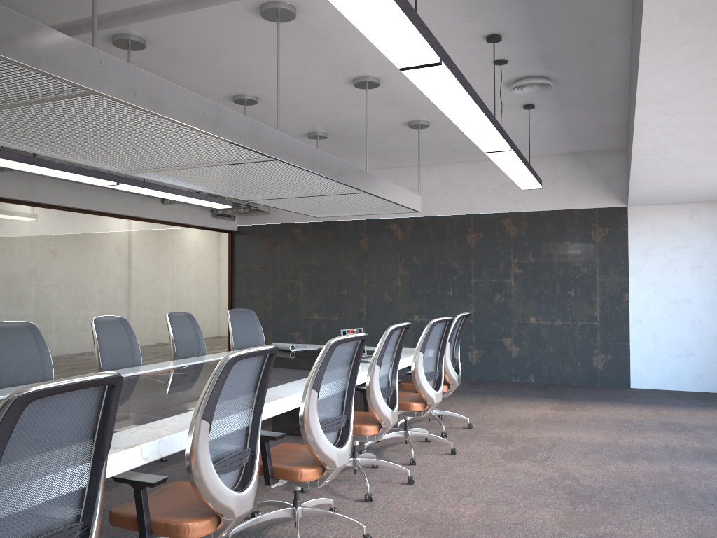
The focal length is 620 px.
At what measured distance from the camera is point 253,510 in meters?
3.93

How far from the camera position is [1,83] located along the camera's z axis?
2.75 m

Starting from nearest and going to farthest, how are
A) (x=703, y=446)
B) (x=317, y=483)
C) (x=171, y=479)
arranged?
(x=317, y=483) < (x=171, y=479) < (x=703, y=446)

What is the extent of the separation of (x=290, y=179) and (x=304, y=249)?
5.54m

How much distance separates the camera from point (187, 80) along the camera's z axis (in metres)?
5.80

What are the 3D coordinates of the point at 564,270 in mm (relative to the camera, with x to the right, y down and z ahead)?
(3001, 15, 9038)

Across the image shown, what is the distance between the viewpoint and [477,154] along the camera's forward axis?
29.8 ft

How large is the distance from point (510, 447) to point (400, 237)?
16.6ft

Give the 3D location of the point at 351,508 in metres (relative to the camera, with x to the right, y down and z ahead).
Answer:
(-0.04, 1.53, 3.97)

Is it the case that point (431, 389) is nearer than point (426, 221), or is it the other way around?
point (431, 389)

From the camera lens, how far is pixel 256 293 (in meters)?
11.1

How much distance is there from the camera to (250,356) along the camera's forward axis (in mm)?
2537

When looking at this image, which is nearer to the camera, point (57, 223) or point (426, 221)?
point (57, 223)

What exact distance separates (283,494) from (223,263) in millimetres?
7271

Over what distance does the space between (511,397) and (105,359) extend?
16.3ft

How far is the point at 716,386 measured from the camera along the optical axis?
8.25 meters

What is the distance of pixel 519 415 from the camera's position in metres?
6.81

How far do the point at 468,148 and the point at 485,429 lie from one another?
4.17 metres

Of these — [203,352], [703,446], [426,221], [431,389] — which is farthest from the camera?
[426,221]

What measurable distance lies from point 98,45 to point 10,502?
13.7 ft

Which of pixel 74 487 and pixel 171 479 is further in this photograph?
pixel 171 479

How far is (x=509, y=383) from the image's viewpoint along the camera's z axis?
9094 millimetres

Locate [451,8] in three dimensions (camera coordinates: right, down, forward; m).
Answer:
(0.65, -1.81, 4.32)
